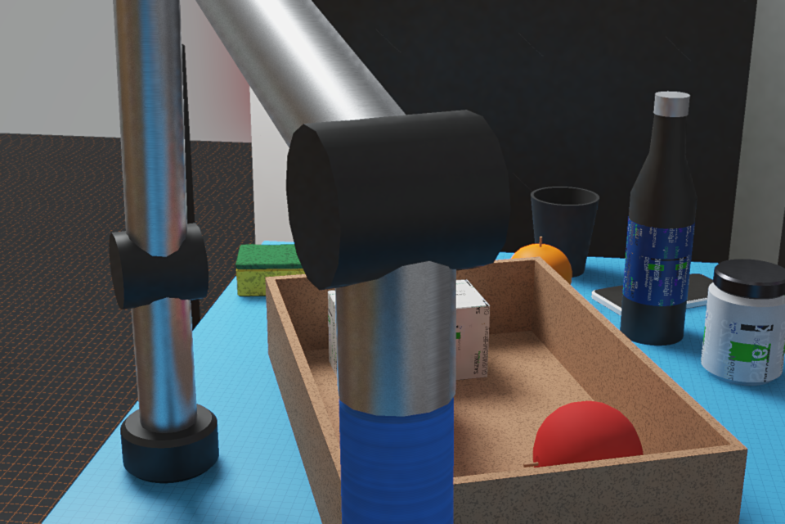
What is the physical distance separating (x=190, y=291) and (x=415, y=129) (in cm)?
45.3

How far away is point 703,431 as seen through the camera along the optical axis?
0.76 m

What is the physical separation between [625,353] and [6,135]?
5484 mm

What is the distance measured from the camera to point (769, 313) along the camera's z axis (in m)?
0.95

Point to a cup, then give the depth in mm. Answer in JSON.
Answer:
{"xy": [565, 222], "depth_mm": 1198}

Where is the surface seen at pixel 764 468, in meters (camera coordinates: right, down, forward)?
(0.278, 0.154, 0.843)

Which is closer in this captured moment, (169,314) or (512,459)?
(169,314)

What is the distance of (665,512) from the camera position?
0.72 m

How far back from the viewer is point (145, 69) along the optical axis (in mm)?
713

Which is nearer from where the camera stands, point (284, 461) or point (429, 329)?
point (429, 329)

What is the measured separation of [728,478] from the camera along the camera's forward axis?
722mm

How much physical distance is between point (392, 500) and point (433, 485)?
0.02 metres

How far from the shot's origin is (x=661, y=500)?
0.71 metres

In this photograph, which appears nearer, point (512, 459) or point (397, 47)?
point (512, 459)

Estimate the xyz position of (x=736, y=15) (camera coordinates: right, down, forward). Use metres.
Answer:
(0.425, -0.305, 1.394)

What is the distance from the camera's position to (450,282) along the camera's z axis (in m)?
0.38

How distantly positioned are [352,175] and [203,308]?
10.886 feet

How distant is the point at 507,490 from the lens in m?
0.69
